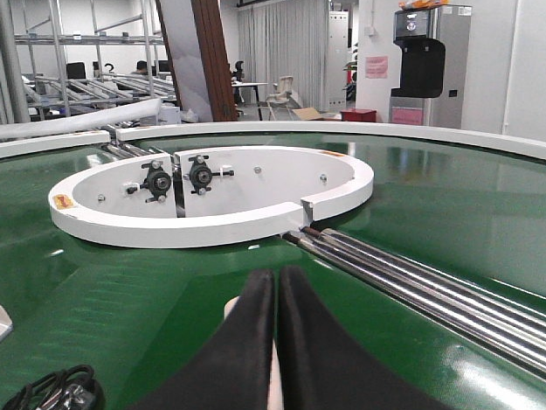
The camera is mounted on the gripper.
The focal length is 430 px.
The distance between the camera and the point at (474, 275) comes out to 0.548 m.
In this photo, of the point at (100, 113) and the point at (169, 345), the one closer to the camera is the point at (169, 345).
Of the pair the point at (183, 178) and the point at (385, 194), the one farther out is the point at (183, 178).
Relative to the camera, the point at (374, 349) sits at a depth of 0.413 m.
The point at (385, 194) lies at a distance from the point at (474, 275) of about 0.350 m.
From where the picture was taken, the point at (213, 85) is about 2.064 m away.
